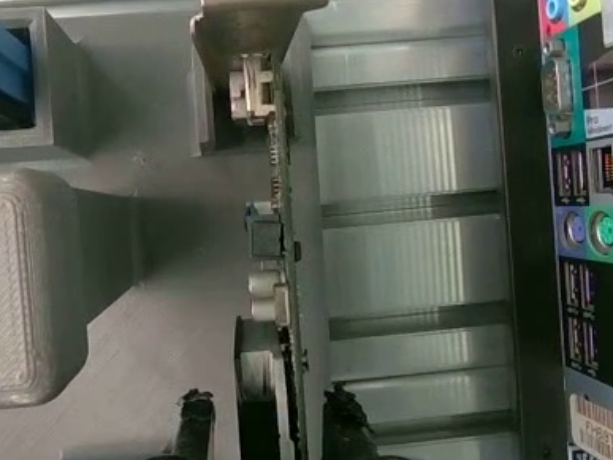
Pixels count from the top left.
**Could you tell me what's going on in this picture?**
A circuit card is seen edge-on between dark gripper fingertips, next to a metal panel of slot covers and a row of colourful computer ports.

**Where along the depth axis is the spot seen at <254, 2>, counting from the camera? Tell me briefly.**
About 9.1cm from the camera.

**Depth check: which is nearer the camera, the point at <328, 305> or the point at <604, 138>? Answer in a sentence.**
That would be the point at <604, 138>.

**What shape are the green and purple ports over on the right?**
Round

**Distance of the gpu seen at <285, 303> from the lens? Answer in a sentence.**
The depth is 13.8cm.

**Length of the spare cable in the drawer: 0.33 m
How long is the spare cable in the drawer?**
0.33 m

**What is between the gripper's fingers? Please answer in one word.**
Card

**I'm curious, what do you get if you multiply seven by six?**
Seven times six is 42.

